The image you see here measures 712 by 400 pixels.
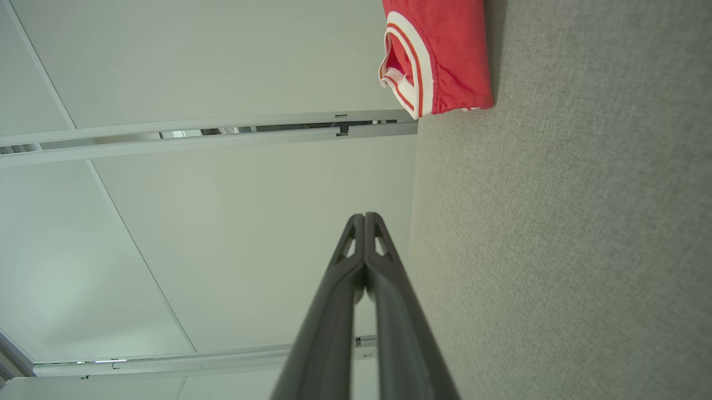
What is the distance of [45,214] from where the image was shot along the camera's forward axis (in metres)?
0.868

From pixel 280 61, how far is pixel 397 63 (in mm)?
510

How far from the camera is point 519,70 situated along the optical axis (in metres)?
0.186

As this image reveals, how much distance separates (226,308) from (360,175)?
0.794 meters

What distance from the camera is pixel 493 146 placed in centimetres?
22.4

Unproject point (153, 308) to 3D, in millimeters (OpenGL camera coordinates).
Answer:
(-817, -448, -1094)

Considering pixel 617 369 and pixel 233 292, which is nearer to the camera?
pixel 617 369

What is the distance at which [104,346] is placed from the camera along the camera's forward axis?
1181 mm

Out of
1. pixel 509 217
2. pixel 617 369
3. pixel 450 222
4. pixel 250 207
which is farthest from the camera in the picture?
pixel 250 207

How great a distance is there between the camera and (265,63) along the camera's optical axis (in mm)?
729

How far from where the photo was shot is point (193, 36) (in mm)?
682

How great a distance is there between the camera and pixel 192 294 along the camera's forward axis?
107.6 centimetres

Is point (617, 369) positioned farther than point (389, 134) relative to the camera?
No

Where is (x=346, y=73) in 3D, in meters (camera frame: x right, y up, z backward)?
(-0.021, 0.346, -0.755)

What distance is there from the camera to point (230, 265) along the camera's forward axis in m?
1.021

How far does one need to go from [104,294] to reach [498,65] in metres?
1.454

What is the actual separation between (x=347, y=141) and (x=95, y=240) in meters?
0.942

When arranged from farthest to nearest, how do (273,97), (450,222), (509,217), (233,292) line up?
(233,292), (273,97), (450,222), (509,217)

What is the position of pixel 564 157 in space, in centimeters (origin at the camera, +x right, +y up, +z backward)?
(12.4, 2.4, -15.8)

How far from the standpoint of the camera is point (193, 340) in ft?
3.946

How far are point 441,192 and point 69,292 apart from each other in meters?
1.452

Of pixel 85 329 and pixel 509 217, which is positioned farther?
pixel 85 329

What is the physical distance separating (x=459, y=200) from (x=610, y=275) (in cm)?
15.8
